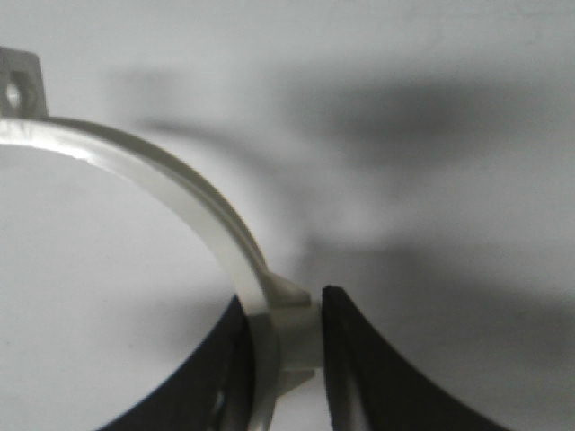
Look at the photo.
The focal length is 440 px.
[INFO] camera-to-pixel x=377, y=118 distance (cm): 14.5
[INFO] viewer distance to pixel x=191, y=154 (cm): 15.0
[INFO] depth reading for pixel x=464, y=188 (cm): 14.7
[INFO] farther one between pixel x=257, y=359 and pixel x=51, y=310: pixel x=51, y=310
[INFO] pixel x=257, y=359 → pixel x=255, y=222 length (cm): 7.5
